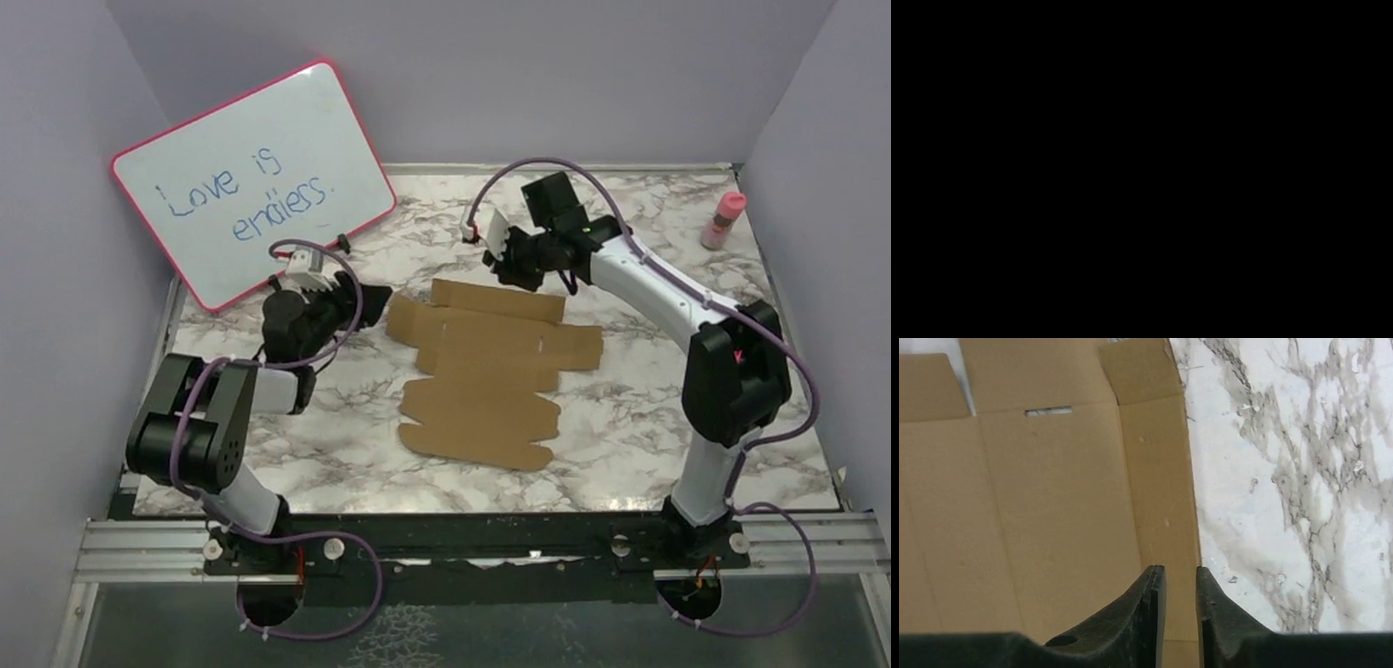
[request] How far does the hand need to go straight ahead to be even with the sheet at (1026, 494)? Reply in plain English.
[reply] The sheet at (1026, 494) is 3.5 in ahead.
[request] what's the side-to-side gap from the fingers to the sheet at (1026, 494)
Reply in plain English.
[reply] For the sheet at (1026, 494): 4.3 in to the left.
